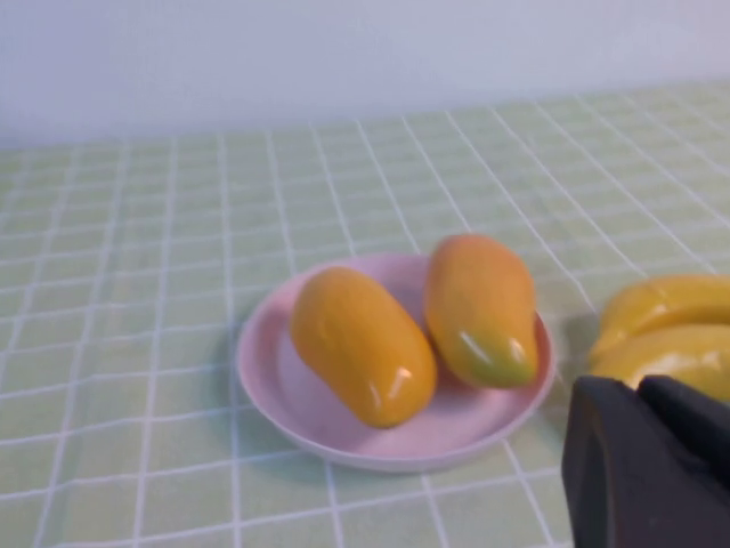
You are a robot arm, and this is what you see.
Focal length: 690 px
Prompt: Which is farther from the spot the photo was taken from, pixel <657, 265> or the pink plate at pixel <275, 383>?
Response: pixel <657, 265>

Prompt: The mangoes at pixel <362, 344> is how far from the camera in cm? Leave out the unit.
Response: 36.3

Prompt: nearer the camera? the bananas at pixel <667, 325> or pixel <18, 142>
Response: bananas at pixel <667, 325>

Prompt: What's the camera's distance to pixel <533, 187> in cm? Leave out the unit.
Response: 60.5

Prompt: Looking at this photo, is pixel <30, 25> or pixel <298, 438> farther from where the picture was taken?
Response: pixel <30, 25>

Prompt: Distance of pixel <657, 265> relative to the mangoes at pixel <362, 344> in cm? Leave out the unit.
Response: 25.6

Prompt: Compare the depth of pixel <317, 96> and pixel <694, 336>. Which is farther?
Response: pixel <317, 96>

